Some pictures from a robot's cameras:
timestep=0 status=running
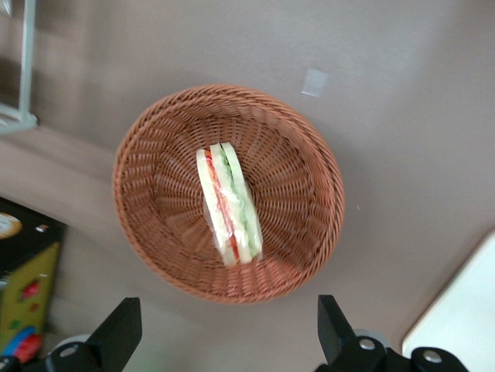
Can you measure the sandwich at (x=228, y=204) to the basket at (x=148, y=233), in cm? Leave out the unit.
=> 15.6
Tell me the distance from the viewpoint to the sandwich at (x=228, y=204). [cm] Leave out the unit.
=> 34.2
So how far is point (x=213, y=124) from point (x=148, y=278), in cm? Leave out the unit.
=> 28.8
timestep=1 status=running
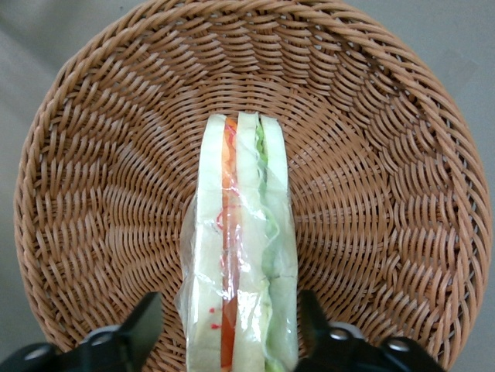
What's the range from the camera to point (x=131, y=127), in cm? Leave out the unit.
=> 23.2
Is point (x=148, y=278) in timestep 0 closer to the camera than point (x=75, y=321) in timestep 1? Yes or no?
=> No.
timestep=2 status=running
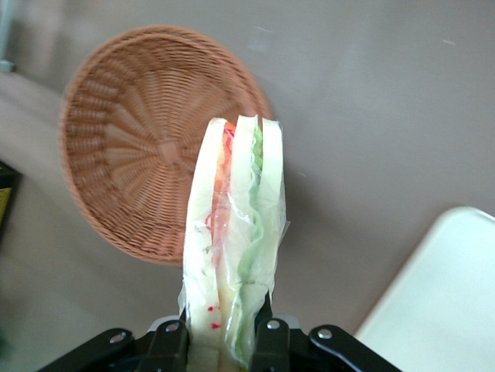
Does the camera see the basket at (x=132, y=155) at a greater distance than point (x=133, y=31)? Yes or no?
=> Yes.
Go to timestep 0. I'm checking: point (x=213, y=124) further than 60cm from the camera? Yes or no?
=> No.
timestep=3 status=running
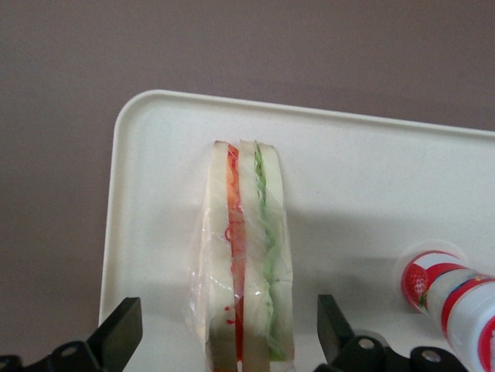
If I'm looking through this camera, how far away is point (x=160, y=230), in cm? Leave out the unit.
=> 23.7
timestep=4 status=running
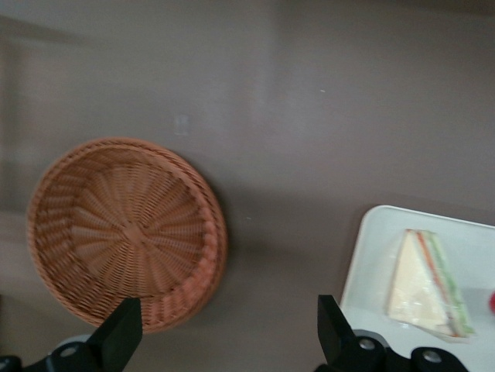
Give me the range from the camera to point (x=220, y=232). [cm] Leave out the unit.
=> 42.4
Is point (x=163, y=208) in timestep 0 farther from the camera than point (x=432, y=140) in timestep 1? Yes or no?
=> Yes.
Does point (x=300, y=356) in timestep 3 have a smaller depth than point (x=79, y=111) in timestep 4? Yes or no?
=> Yes.
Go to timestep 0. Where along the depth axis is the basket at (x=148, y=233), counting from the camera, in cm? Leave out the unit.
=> 42.8
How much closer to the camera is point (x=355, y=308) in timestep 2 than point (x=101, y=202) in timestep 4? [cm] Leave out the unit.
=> 6.3
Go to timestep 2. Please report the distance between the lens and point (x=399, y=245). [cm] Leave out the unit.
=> 38.5
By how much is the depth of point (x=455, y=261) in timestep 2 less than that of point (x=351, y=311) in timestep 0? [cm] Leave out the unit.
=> 10.8
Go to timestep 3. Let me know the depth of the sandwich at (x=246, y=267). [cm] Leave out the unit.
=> 14.9
